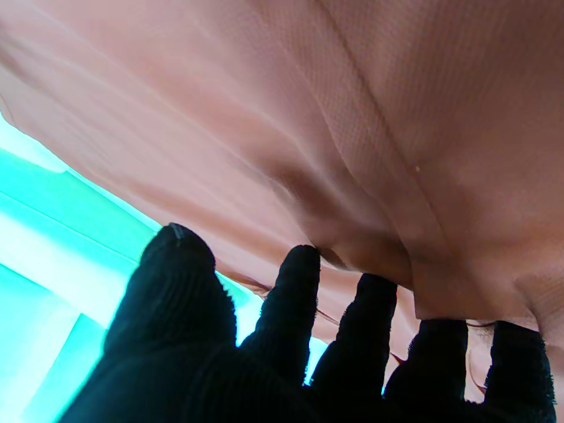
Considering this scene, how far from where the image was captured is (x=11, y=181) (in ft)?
1.783

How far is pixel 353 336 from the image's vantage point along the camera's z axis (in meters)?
0.103

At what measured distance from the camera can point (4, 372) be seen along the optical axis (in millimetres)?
418

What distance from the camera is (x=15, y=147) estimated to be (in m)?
0.575

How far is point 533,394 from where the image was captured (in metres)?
0.077

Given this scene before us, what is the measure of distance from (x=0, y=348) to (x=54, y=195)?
0.223 m

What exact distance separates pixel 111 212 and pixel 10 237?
0.128 m

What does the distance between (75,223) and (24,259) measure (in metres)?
0.076

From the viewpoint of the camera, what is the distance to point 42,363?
16.89 inches

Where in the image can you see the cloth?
(409, 118)

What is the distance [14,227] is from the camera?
49.6cm

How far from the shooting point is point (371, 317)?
10.8cm

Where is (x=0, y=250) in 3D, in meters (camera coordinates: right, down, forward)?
(-0.391, 0.055, 0.491)

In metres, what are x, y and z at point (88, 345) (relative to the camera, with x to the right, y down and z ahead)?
(-0.251, 0.175, 0.446)

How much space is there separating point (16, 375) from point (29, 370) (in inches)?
0.50
